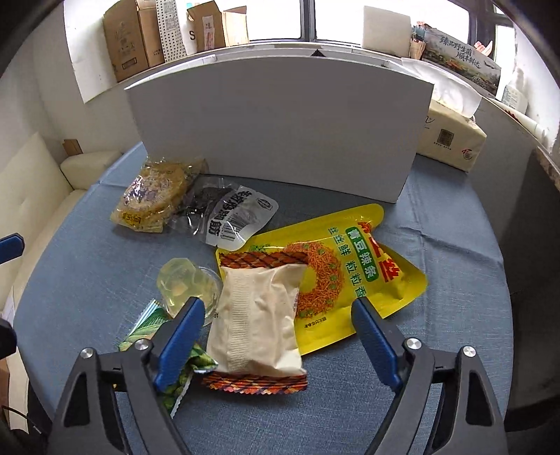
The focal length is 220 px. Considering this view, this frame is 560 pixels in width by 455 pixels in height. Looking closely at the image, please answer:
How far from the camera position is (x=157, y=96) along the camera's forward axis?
0.480 feet

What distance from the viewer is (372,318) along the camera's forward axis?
8.8 cm

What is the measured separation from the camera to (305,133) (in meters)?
0.154

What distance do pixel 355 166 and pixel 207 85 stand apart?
0.141 metres

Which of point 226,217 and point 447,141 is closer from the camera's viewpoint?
point 226,217

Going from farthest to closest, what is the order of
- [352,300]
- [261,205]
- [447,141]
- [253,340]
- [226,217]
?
[447,141]
[261,205]
[226,217]
[352,300]
[253,340]

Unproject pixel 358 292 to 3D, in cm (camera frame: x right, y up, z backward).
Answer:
(5.1, -3.1, -12.4)

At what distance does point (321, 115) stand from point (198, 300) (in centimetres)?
14.9

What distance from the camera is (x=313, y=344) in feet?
0.375

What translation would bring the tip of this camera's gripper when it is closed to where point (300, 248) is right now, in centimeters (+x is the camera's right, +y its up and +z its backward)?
(1.4, 3.3, -0.5)

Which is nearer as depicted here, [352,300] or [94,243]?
[352,300]

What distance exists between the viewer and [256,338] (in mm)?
100

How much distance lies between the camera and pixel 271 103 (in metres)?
0.139

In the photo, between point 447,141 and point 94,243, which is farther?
point 447,141

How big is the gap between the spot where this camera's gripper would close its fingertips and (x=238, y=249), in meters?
0.043

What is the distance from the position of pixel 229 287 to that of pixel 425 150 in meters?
0.302

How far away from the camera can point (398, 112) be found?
0.376 feet

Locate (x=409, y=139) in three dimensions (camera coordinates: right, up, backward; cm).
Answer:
(10.2, 7.9, -12.7)

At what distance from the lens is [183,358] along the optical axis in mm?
80

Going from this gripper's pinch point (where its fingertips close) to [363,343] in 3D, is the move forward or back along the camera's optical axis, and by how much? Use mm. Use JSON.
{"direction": "back", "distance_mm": 38}

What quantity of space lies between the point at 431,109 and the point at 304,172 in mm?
201

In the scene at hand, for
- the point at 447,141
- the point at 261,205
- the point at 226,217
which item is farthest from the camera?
the point at 447,141

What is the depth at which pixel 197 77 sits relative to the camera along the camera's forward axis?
0.128 metres

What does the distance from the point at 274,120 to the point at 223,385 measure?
186 millimetres

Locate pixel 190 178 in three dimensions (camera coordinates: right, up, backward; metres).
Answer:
(-0.085, 0.063, -0.196)

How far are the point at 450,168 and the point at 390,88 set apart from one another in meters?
0.215

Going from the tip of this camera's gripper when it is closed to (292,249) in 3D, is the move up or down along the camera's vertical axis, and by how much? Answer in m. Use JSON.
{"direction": "up", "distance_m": 0.032}
